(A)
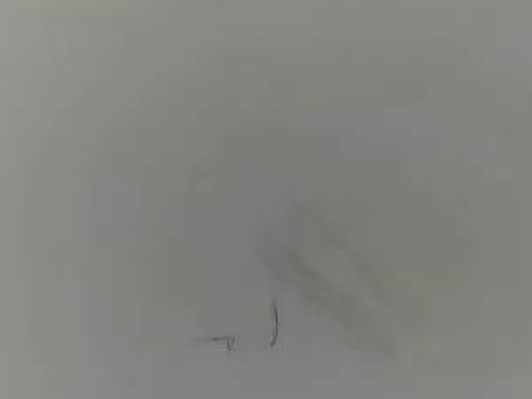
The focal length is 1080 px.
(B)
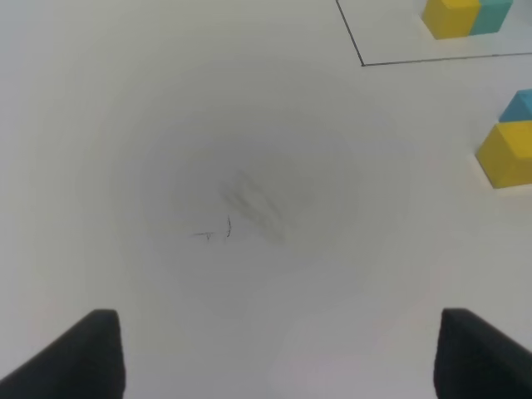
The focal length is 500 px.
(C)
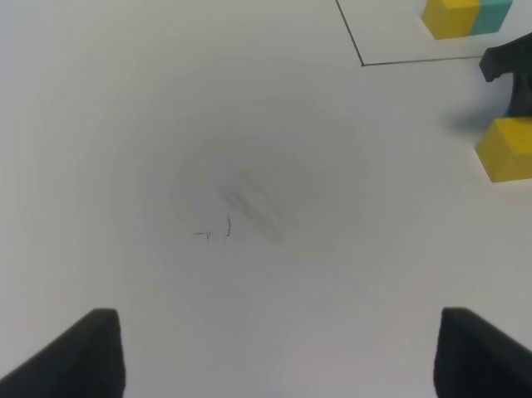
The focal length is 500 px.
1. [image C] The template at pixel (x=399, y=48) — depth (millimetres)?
About 541 millimetres
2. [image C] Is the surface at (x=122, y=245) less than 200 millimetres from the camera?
No
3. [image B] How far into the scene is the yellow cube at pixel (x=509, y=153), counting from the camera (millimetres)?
About 418 millimetres
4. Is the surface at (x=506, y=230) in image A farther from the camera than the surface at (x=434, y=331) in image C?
Yes
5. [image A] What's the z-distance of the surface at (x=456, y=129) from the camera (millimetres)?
About 458 millimetres
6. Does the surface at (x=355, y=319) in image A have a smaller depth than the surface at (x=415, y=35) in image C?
Yes
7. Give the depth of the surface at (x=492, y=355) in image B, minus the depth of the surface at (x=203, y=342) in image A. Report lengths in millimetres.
-296 millimetres
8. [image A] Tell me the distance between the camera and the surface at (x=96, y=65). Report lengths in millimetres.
About 480 millimetres
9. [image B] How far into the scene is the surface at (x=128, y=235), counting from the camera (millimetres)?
About 388 millimetres
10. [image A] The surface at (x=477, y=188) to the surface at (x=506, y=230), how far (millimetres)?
About 23 millimetres
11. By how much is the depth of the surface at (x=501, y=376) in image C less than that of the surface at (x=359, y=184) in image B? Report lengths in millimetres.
338 millimetres
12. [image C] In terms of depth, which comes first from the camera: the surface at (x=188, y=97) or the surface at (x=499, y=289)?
The surface at (x=499, y=289)
